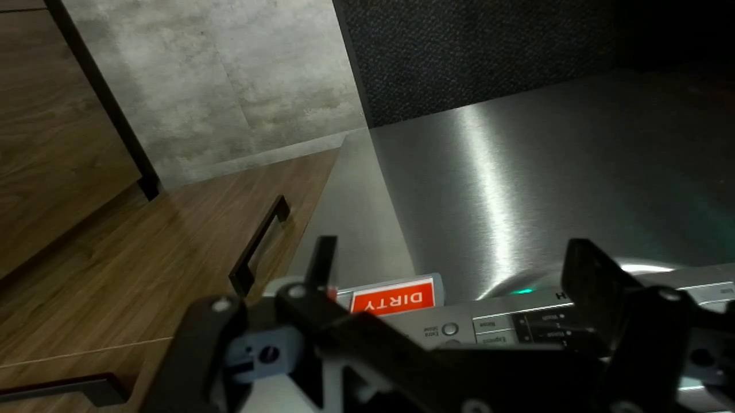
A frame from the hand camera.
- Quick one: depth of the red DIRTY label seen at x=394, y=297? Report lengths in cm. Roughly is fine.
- 39 centimetres.
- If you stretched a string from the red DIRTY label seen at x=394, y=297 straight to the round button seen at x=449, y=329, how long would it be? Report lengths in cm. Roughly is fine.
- 8 centimetres.
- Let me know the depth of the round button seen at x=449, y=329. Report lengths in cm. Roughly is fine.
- 33 centimetres.
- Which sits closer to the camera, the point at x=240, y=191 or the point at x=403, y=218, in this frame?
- The point at x=403, y=218.
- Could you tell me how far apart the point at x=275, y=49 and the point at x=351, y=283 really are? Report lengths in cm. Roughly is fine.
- 70 centimetres.
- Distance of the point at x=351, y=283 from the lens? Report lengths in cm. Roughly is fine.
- 44 centimetres.
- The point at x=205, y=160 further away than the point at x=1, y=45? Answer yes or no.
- Yes.
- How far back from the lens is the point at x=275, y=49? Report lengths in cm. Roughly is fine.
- 95 centimetres.
